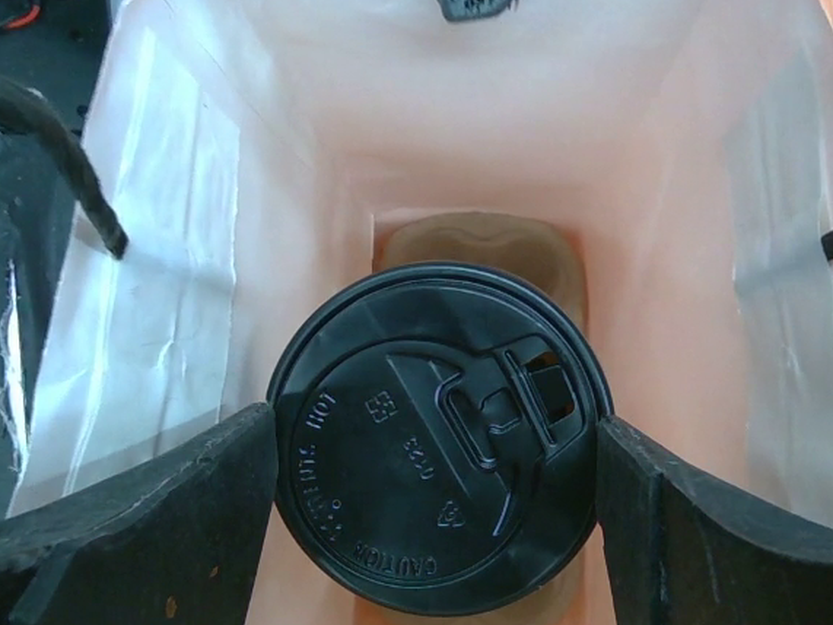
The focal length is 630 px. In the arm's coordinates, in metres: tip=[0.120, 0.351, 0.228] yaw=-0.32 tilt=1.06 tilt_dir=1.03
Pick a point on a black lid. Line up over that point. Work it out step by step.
Black lid: at (441, 399)
Where the gripper would land: (434, 421)
Error right in the picture ≈ 0.000 m
Error up in the picture ≈ 0.004 m
Picture right, in the arm's axes = (cos(yaw), sin(yaw)) = (cos(-0.32), sin(-0.32)) = (0.949, -0.315)
Picture up, in the arm's axes = (-sin(yaw), cos(yaw)) = (0.315, 0.949)
Move = error right · picture right + error up · picture up = 0.000 · (0.949, -0.315) + 0.004 · (0.315, 0.949) = (0.001, 0.004) m
Goal = tip + move = (0.120, 0.351) + (0.001, 0.004) = (0.121, 0.355) m
Distance to move = √(0.001² + 0.004²) = 0.004 m
Lined up already (within 0.02 m)? 0.004 < 0.02, so yes
